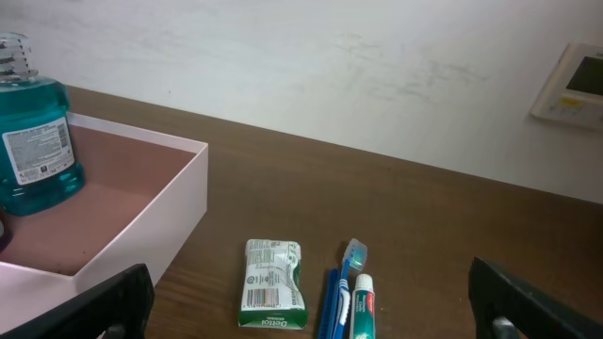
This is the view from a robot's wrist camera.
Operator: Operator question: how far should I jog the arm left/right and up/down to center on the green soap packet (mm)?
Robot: left by 20, down by 130
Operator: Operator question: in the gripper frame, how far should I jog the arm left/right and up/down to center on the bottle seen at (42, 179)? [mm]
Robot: left by 268, down by 70
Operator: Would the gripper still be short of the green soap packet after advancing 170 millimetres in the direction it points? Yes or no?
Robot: no
